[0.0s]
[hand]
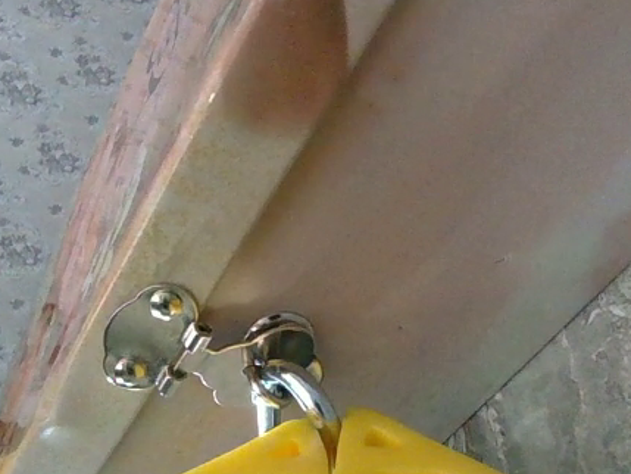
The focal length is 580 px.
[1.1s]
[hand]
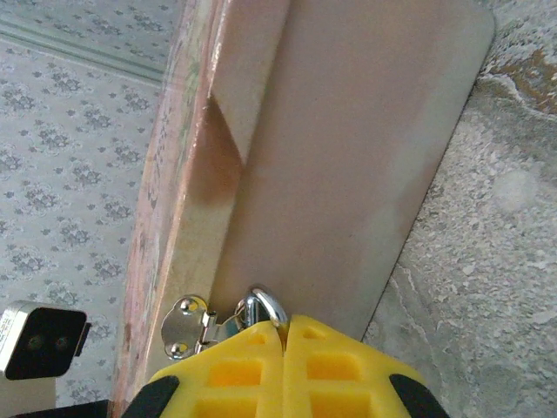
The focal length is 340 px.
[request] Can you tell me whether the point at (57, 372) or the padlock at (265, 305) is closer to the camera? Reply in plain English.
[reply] Looking at the point at (57, 372) and the padlock at (265, 305), what sits nearer the lens is the padlock at (265, 305).
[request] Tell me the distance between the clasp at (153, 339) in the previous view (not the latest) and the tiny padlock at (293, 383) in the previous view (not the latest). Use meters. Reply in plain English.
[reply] The estimated distance from the tiny padlock at (293, 383) in the previous view (not the latest) to the clasp at (153, 339) in the previous view (not the latest) is 0.024 meters.
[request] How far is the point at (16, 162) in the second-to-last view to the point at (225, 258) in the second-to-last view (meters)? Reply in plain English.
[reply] Going straight from the point at (16, 162) in the second-to-last view to the point at (225, 258) in the second-to-last view covers 0.664 meters.
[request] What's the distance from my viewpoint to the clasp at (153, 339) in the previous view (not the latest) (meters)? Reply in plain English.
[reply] The range from the camera to the clasp at (153, 339) in the previous view (not the latest) is 0.094 meters.
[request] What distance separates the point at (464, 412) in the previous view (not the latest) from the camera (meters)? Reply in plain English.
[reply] Relative to the camera, the point at (464, 412) in the previous view (not the latest) sits at a depth of 0.128 meters.
